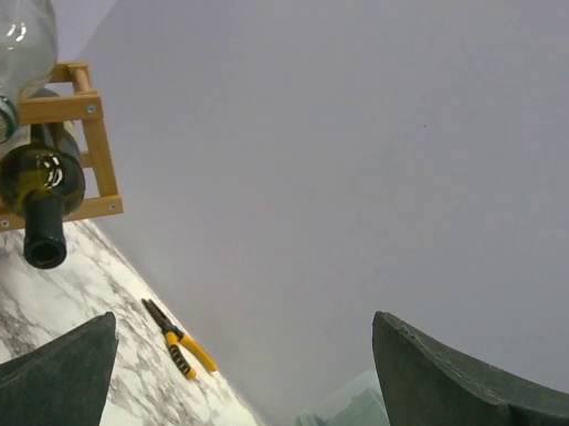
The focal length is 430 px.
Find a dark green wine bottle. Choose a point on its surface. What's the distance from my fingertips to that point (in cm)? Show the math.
Where the fingertips would meet: pixel (242, 324), depth ≈ 14.9 cm
Dark green wine bottle: pixel (39, 173), depth ≈ 36.7 cm
Forward = object depth − fingertip depth = 36.7 − 14.9 = 21.8 cm
Right of the fingertips ≈ -18.3 cm
Down from the fingertips ≈ -10.0 cm
Total distance = √(forward² + right² + down²) = √(21.8² + (-18.3)² + (-10.0)²) = 30.2 cm
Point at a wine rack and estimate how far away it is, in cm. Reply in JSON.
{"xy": [37, 109], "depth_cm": 37.5}
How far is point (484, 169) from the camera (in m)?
0.609
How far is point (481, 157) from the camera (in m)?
0.610
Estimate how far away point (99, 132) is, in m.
0.412
